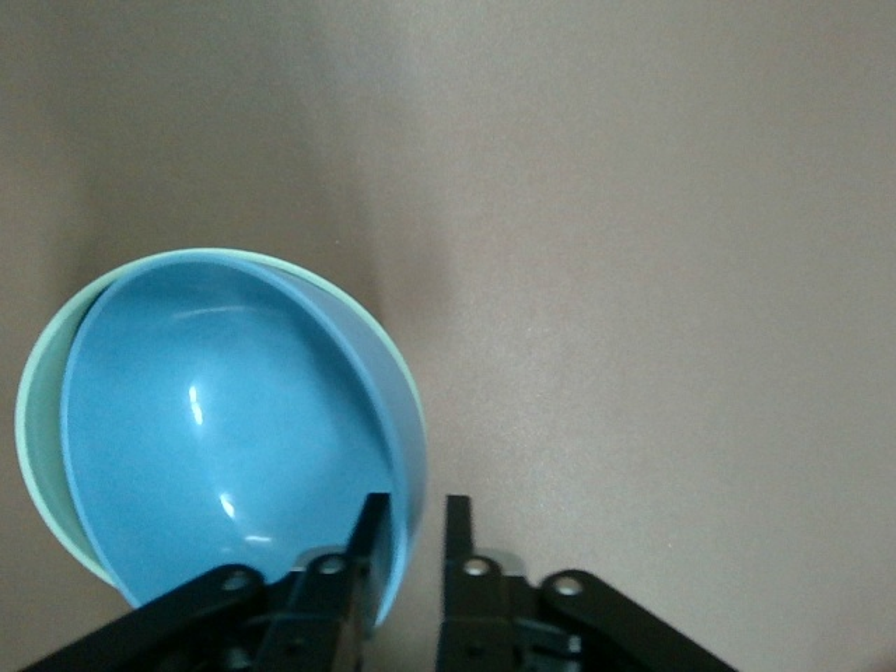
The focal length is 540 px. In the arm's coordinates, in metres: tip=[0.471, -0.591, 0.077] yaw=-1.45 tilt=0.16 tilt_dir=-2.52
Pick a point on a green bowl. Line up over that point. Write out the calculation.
Green bowl: pixel (24, 436)
Going straight down, the gripper lands at: (417, 527)
Gap right in the picture ≈ -0.123 m
Gap up in the picture ≈ 0.034 m
Picture right, in the arm's axes = (cos(yaw), sin(yaw)) = (cos(-1.45), sin(-1.45)) = (0.121, -0.993)
Picture up, in the arm's axes = (-sin(yaw), cos(yaw)) = (0.993, 0.121)
Move = gap right · picture right + gap up · picture up = -0.123 · (0.121, -0.993) + 0.034 · (0.993, 0.121) = (0.019, 0.126) m
New position = tip + move = (0.471, -0.591) + (0.019, 0.126) = (0.490, -0.465) m
Length of the move = √(0.019² + 0.126²) = 0.127 m
Lined up before moving (within 0.02 m)? 0.127 ≥ 0.02, so no
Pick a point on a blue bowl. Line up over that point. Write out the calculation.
Blue bowl: pixel (210, 422)
Going straight down, the gripper lands at: (417, 527)
Gap right in the picture ≈ -0.078 m
Gap up in the picture ≈ 0.024 m
Picture right, in the arm's axes = (cos(yaw), sin(yaw)) = (cos(-1.45), sin(-1.45)) = (0.121, -0.993)
Picture up, in the arm's axes = (-sin(yaw), cos(yaw)) = (0.993, 0.121)
Move = gap right · picture right + gap up · picture up = -0.078 · (0.121, -0.993) + 0.024 · (0.993, 0.121) = (0.014, 0.080) m
New position = tip + move = (0.471, -0.591) + (0.014, 0.080) = (0.485, -0.511) m
Length of the move = √(0.014² + 0.080²) = 0.081 m
Lined up before moving (within 0.02 m)? 0.081 ≥ 0.02, so no
